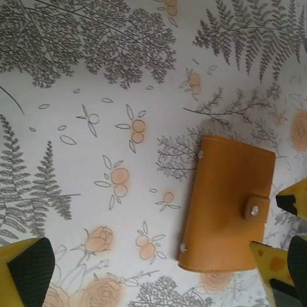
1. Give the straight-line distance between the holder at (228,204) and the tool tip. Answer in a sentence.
The straight-line distance between the gripper tips and the holder at (228,204) is 113 mm.
